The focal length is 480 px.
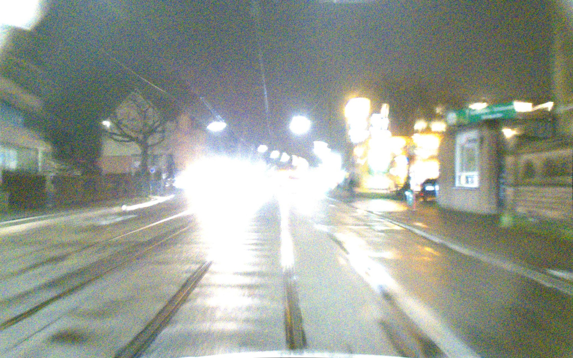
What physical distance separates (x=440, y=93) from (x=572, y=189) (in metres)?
24.7

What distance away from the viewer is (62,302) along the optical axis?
628 centimetres

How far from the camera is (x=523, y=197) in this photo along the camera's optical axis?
43.9 feet

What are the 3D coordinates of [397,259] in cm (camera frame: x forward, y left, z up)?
(964, -213, -159)

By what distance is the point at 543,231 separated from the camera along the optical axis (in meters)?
12.2

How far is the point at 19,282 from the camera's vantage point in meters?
7.36

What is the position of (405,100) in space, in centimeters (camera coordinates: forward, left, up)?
(3423, -811, 515)

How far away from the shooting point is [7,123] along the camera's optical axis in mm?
37886

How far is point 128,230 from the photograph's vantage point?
1498cm

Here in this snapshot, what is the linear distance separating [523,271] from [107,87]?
100ft

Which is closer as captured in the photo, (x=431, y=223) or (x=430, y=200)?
(x=431, y=223)

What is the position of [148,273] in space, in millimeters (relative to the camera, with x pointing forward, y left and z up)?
(7832, 2324, -1515)

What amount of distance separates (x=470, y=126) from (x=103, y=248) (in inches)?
629

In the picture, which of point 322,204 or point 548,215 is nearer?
point 548,215

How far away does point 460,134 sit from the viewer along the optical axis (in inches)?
842

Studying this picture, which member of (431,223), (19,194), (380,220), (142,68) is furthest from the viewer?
(142,68)

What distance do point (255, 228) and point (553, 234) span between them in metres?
8.36

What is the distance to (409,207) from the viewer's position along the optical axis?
897 inches

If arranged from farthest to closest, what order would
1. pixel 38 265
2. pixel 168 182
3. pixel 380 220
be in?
pixel 168 182
pixel 380 220
pixel 38 265

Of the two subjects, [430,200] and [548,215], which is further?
[430,200]

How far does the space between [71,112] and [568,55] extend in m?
30.3

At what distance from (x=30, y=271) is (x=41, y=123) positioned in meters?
38.7

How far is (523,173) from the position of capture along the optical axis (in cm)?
1344
